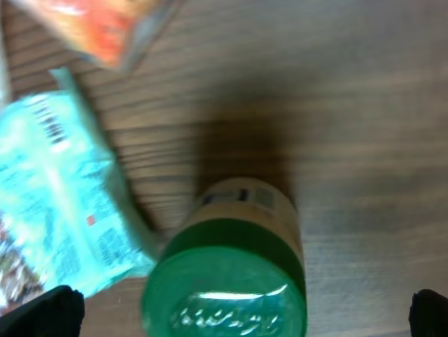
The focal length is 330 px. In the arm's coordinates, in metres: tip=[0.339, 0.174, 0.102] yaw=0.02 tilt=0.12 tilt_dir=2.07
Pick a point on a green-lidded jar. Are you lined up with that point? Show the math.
Green-lidded jar: pixel (225, 321)
Spot straight below the gripper: (256, 255)
Gap right in the image ≈ -0.012 m
Gap up in the image ≈ -0.026 m
Image right, in the arm's axes = (cos(yaw), sin(yaw)) = (cos(0.02), sin(0.02)) = (1.000, 0.020)
Image up, in the arm's axes = (-sin(yaw), cos(yaw)) = (-0.020, 1.000)
Move = gap right · image right + gap up · image up = -0.012 · (1.000, 0.020) + (-0.026) · (-0.020, 1.000) = (-0.011, -0.026) m
Target = tip + move = (0.339, 0.174) + (-0.011, -0.026) = (0.328, 0.148) m
Distance to move = √((-0.011)² + (-0.026)²) = 0.028 m
Lined up (within 0.02 m)? 0.028 ≥ 0.02, so no
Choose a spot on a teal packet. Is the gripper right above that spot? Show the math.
Teal packet: pixel (36, 157)
Spot straight below the gripper: (256, 255)
Gap right in the image ≈ -0.125 m
Gap up in the image ≈ 0.018 m
Image right, in the arm's axes = (cos(yaw), sin(yaw)) = (cos(0.02), sin(0.02)) = (1.000, 0.020)
Image up, in the arm's axes = (-sin(yaw), cos(yaw)) = (-0.020, 1.000)
Move = gap right · image right + gap up · image up = -0.125 · (1.000, 0.020) + 0.018 · (-0.020, 1.000) = (-0.125, 0.015) m
Target = tip + move = (0.339, 0.174) + (-0.125, 0.015) = (0.214, 0.189) m
Distance to move = √((-0.125)² + 0.015²) = 0.126 m
Lined up (within 0.02 m)? 0.126 ≥ 0.02, so no
